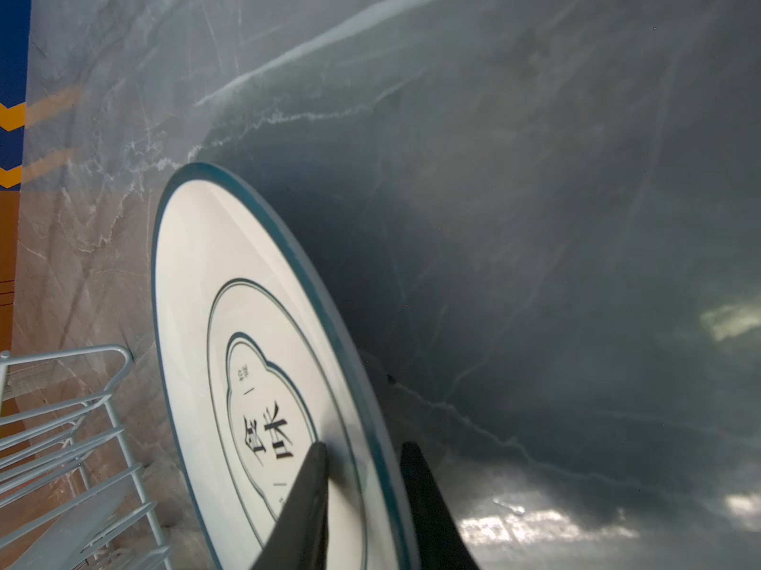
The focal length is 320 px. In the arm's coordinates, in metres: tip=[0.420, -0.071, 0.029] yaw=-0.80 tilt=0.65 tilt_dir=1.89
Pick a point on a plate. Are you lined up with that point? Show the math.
Plate: at (266, 384)
Where the gripper would land if lowered vertically: (395, 428)
Gap right in the picture ≈ -0.055 m
Gap up in the picture ≈ 0.001 m
Picture right, in the arm's axes = (cos(yaw), sin(yaw)) = (cos(-0.80), sin(-0.80)) = (0.697, -0.717)
Picture up, in the arm's axes = (-sin(yaw), cos(yaw)) = (0.717, 0.697)
Move = gap right × picture right + gap up × picture up = -0.055 × (0.697, -0.717) + 0.001 × (0.717, 0.697) = (-0.038, 0.040) m
Goal = tip + move = (0.420, -0.071) + (-0.038, 0.040) = (0.382, -0.031) m
Distance to move = √((-0.038)² + 0.040²) = 0.055 m
Lined up (within 0.02 m)? 0.055 ≥ 0.02, so no
